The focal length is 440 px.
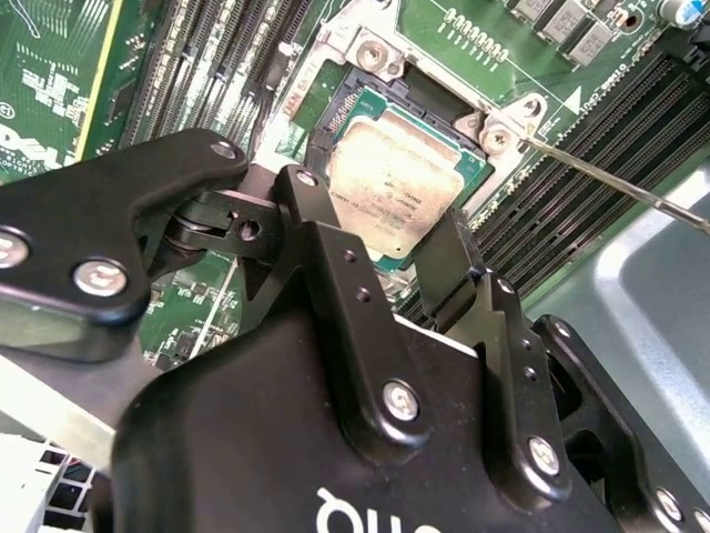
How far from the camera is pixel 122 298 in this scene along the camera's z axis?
2.46 inches

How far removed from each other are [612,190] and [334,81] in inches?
3.98

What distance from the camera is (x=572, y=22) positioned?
0.380ft

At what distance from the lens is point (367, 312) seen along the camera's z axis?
0.259 feet

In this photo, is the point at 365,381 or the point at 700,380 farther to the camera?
the point at 700,380

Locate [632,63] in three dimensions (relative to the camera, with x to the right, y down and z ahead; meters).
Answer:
(0.082, -0.059, 0.128)

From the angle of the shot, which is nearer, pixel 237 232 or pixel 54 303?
pixel 54 303

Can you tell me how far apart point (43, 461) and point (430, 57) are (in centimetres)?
25.6

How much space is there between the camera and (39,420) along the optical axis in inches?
2.44

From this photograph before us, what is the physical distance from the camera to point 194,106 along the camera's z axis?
0.133 metres

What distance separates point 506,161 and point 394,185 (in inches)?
1.53

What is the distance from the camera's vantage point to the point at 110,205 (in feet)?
0.245

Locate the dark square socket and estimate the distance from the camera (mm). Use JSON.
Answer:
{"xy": [377, 88], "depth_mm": 129}

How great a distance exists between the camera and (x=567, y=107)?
13.6cm

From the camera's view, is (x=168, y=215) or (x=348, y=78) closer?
(x=168, y=215)

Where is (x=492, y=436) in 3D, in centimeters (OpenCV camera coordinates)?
(2.5, 3.0, 7.7)

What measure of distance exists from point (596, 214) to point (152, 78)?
15.3cm

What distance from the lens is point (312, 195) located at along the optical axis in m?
0.110
